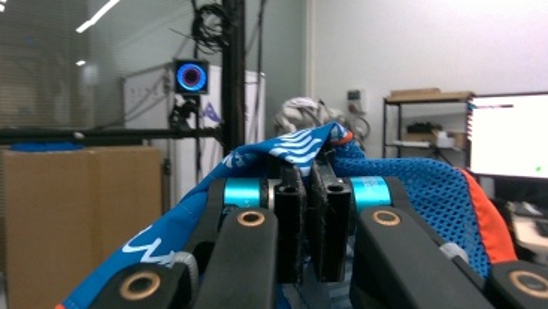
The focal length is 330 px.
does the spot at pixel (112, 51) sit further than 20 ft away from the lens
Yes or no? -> No
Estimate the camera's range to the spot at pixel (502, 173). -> 4.7 ft
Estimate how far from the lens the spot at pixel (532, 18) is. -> 8.2 ft
